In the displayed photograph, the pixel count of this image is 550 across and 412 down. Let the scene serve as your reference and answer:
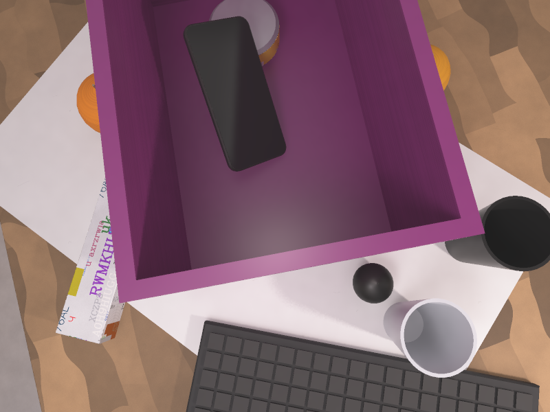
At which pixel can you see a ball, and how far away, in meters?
(372, 283), 0.384 meters

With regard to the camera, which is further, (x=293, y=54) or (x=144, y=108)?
(x=293, y=54)

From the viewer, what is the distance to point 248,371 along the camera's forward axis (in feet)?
1.298

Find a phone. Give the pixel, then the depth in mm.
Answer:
[235, 91], 411 mm

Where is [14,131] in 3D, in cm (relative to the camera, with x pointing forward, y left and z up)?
(46.8, 32.3, 9.3)

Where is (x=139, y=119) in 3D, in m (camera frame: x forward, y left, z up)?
(0.343, 0.123, 0.079)

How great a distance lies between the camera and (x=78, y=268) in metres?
0.399

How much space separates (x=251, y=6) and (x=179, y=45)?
10.4cm

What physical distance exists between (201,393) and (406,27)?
39.4cm

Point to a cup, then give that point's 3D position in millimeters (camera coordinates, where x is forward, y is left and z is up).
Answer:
(432, 335), at (388, -163, -134)

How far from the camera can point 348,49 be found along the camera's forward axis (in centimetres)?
46.4

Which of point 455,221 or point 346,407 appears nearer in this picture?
point 455,221

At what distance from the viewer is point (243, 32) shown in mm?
413

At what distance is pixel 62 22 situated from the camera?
493 millimetres

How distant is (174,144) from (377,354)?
333 millimetres

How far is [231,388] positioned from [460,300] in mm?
268

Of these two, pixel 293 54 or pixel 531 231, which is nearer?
pixel 531 231

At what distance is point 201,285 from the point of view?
0.262m

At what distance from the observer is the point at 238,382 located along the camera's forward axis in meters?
0.394

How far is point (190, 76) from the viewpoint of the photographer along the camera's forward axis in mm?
472
